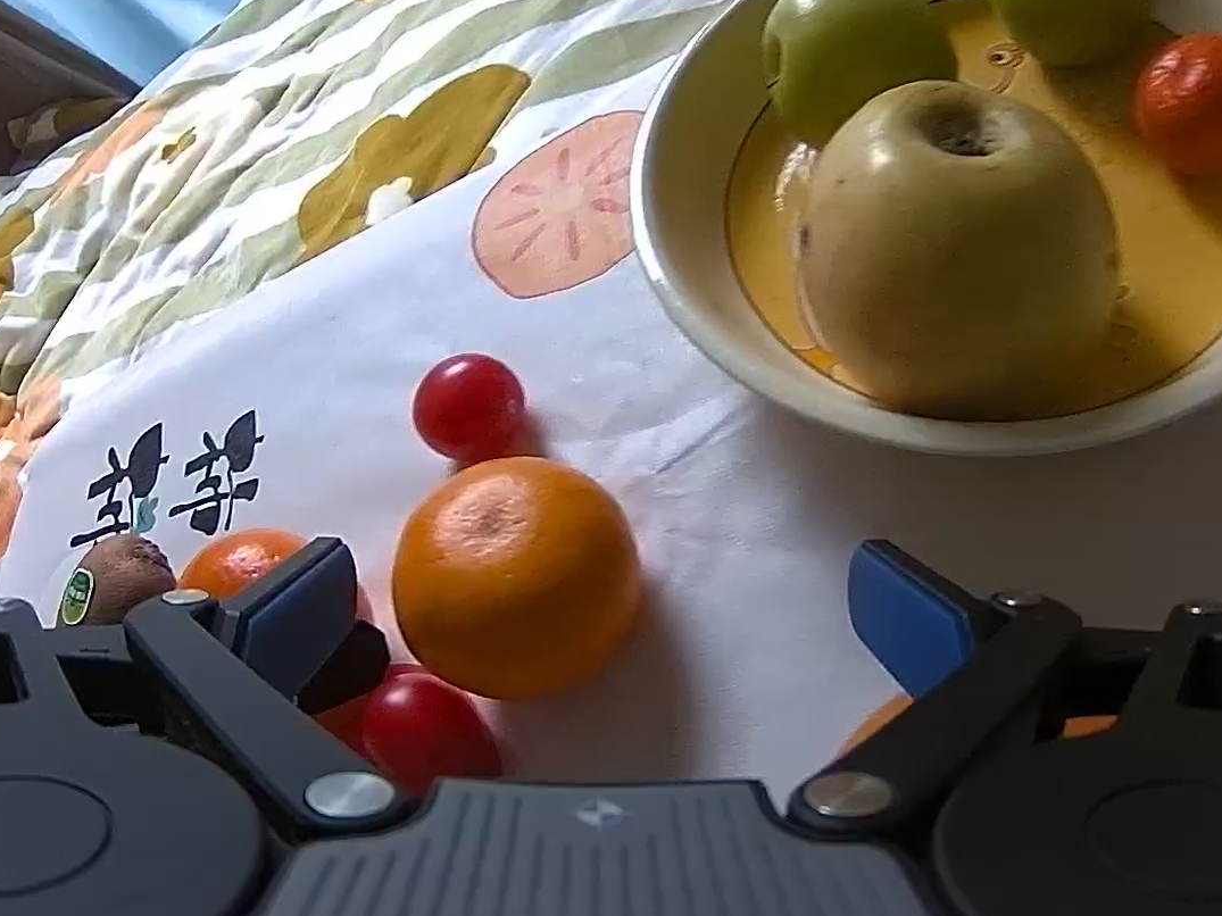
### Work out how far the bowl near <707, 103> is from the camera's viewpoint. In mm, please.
It's 258 mm away.

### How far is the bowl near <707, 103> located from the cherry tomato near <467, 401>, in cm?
roughly 11.8 cm

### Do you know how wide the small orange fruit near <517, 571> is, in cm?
Probably around 5.7 cm.

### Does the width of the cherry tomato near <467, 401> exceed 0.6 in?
yes

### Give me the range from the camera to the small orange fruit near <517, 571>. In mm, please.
Depth: 176 mm.

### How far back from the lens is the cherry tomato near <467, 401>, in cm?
It's 24.0 cm away.

